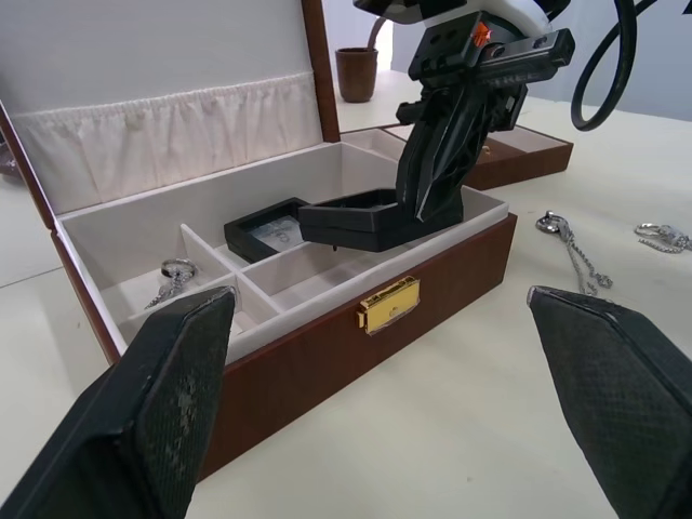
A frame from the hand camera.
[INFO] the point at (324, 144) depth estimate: 37.5cm
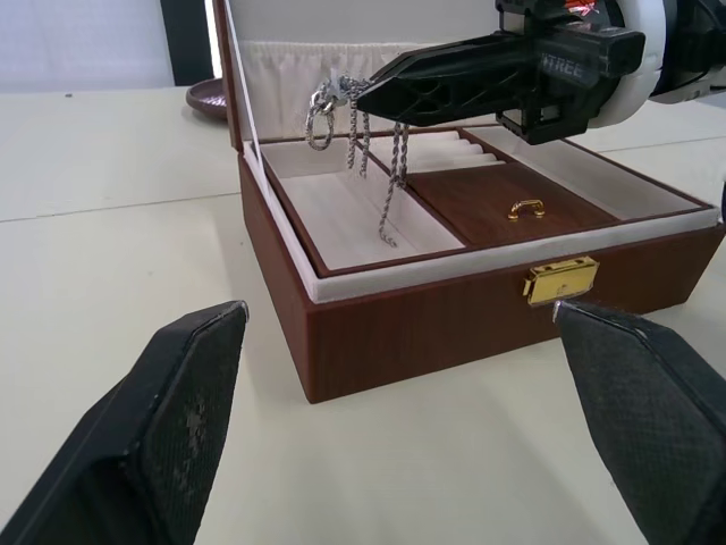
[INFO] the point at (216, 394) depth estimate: 8.1cm
